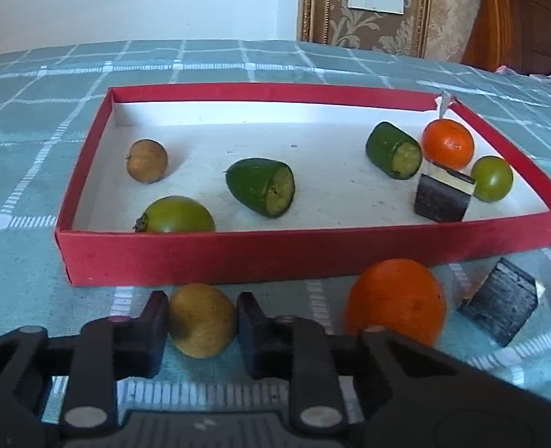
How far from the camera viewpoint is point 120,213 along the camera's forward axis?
0.693 feet

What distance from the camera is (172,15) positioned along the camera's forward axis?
749 mm

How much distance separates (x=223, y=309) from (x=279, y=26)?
2.810ft

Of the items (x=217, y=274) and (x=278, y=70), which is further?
(x=278, y=70)

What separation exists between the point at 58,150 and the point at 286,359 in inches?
9.91

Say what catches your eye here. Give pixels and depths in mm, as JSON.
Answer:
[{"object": "brown fruit", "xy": [148, 161], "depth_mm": 226}, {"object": "dark eggplant chunk", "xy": [498, 308], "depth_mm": 159}, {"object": "small yellow-brown fruit", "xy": [202, 319], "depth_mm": 136}, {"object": "tangerine", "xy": [448, 142], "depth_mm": 286}, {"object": "red box", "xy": [312, 252], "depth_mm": 176}]

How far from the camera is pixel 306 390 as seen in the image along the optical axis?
7.3cm

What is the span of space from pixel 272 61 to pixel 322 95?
0.21 metres

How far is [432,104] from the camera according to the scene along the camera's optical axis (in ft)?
1.18

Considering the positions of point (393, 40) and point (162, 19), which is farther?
point (393, 40)

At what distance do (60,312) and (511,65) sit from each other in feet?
4.32

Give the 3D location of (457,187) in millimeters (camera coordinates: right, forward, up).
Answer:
(109, 222, 20)

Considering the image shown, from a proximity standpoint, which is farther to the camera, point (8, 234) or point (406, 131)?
point (406, 131)

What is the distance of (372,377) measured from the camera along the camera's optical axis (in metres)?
0.08

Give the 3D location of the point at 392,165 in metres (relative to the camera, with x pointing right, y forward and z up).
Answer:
(0.082, 0.270, 0.040)

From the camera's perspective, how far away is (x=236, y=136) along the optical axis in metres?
0.30

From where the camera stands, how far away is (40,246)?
0.18m

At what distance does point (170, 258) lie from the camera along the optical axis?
163mm
